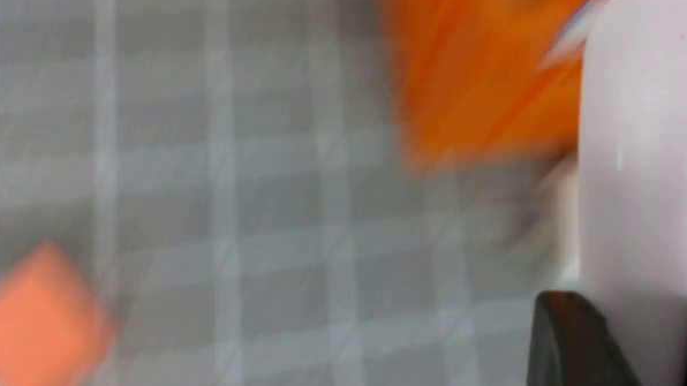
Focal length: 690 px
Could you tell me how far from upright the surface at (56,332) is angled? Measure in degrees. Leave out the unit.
87
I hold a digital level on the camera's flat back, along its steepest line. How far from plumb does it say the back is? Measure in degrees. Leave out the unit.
73
